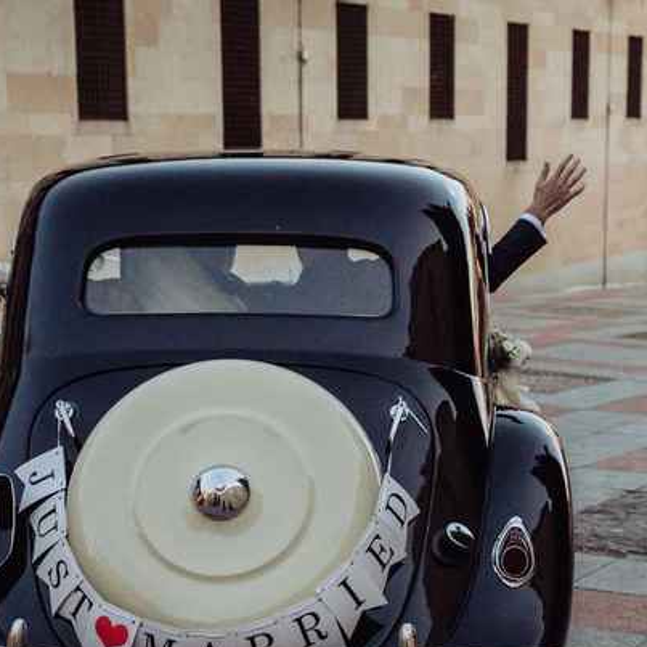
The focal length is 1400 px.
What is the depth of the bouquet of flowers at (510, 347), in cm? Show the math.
Edges: (489, 349), (532, 349)
Physical span ≈ 15.5 cm
Span in pixels = 532 - 489 = 43 px
Depth = focal length * physical span / span in pixels = 1400 * 15.5 / 43 = 504.7 cm
